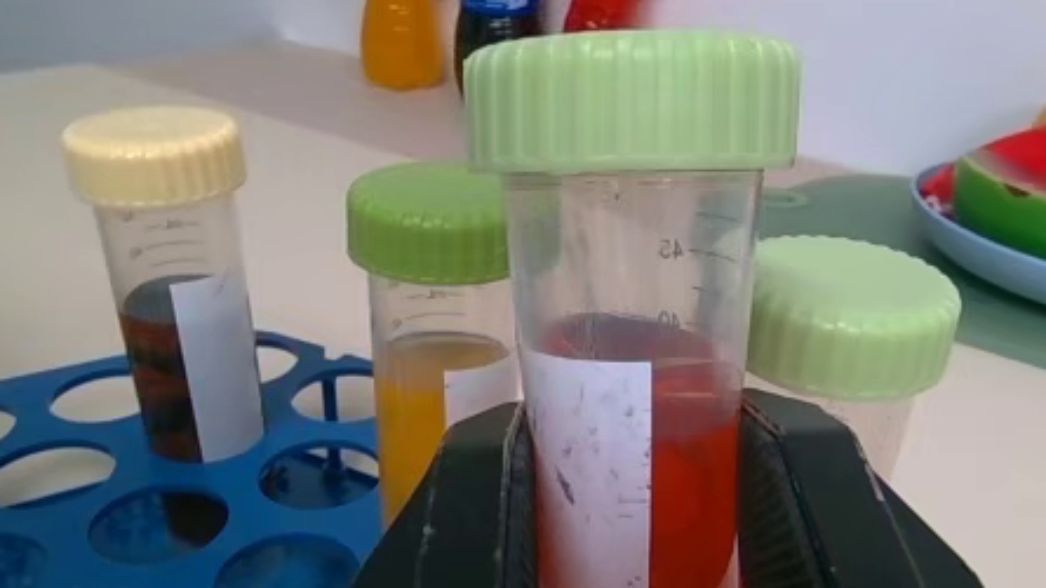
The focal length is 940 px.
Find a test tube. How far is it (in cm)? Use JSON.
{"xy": [163, 170], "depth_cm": 18.4}
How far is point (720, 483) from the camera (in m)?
0.096
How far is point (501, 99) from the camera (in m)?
0.083
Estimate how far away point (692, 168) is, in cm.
8.1
